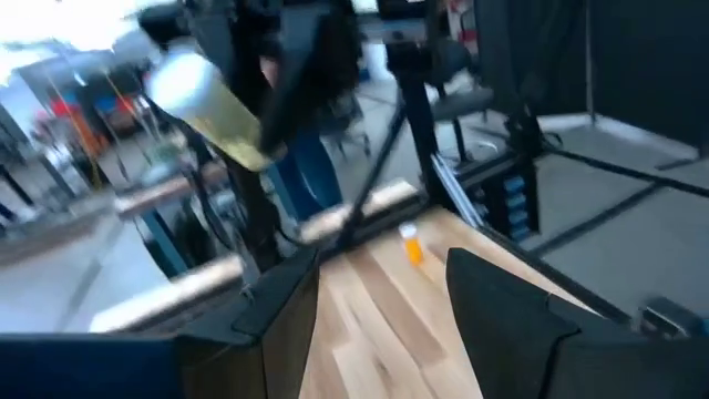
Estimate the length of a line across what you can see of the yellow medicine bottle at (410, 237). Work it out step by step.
Real size ≈ 7.2 cm
Edge pixels: (406, 224), (418, 263)
Size in pixels = √((418 - 406)² + (263 - 224)²) = 41 px
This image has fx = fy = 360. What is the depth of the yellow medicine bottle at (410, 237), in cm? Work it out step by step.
Depth = focal length · real size / size in pixels = 360 · 7.2 / 41 = 63.2 cm
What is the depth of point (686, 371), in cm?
3.9
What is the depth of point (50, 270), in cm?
323.6
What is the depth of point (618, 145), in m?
2.38
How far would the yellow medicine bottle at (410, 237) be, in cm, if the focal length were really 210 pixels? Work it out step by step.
Depth = focal length · real size / size in pixels = 210 · 7.2 / 41 = 36.9 cm
